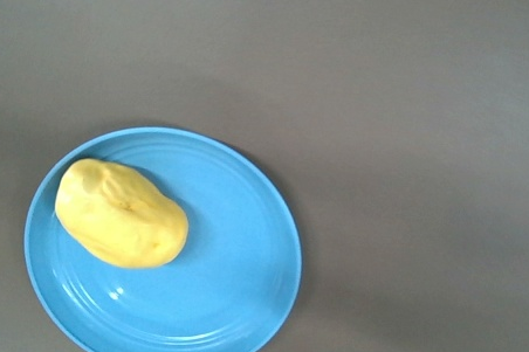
[request] Let me know the length of the lumpy yellow potato near (111,208). Report lengths in millimetres.
[reply] 86
[request] Pick the nearer of the lumpy yellow potato near (111,208) and the light-blue plate near (192,316).
[reply] lumpy yellow potato
[request] Looking at the lumpy yellow potato near (111,208), how wide is it, in millimetres?
[reply] 58
[request] What's the distance between the lumpy yellow potato near (111,208) and the light-blue plate near (192,316), in millimetres?
[reply] 118
